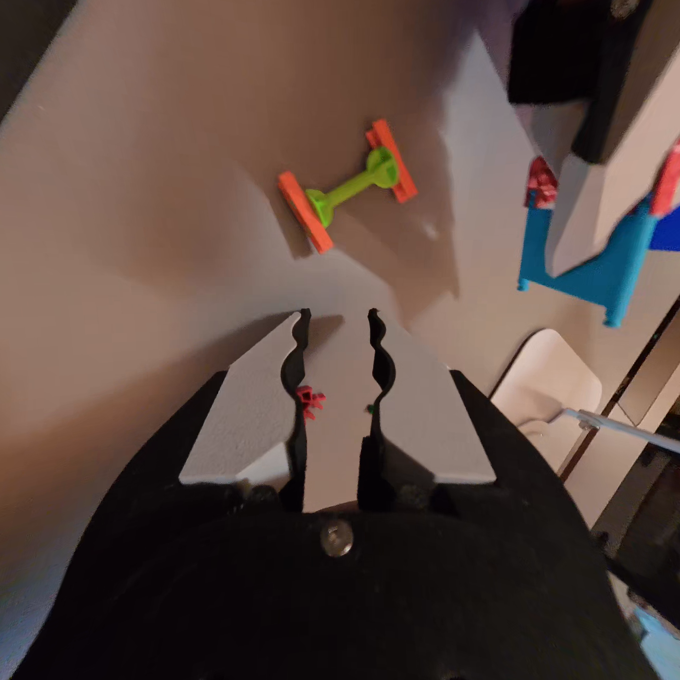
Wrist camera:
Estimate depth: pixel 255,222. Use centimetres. 13.7 centimetres.
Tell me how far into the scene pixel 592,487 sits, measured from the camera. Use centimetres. 38.1 centimetres.
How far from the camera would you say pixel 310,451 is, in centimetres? 18.5 centimetres.
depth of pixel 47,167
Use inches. 4.1 inches.
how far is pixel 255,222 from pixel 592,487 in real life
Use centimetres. 51.6 centimetres.
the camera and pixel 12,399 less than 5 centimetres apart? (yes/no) No.
